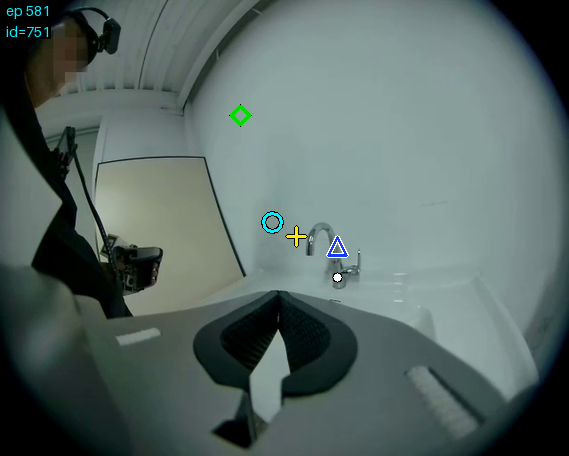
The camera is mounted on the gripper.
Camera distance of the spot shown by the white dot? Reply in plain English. The spot shown by the white dot is at a depth of 48 centimeters.
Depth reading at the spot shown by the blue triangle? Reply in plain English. The picture puts the spot shown by the blue triangle at a depth of 47 centimeters.
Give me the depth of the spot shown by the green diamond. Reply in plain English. The spot shown by the green diamond sits 71 centimeters from the camera.
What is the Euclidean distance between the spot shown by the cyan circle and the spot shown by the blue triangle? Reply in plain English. The straight-line distance between the spot shown by the cyan circle and the spot shown by the blue triangle is 37 centimeters.
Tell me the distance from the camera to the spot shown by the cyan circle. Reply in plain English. The camera depth at the spot shown by the cyan circle is 72 centimeters.
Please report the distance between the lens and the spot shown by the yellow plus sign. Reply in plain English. The depth of the spot shown by the yellow plus sign is 64 centimeters.
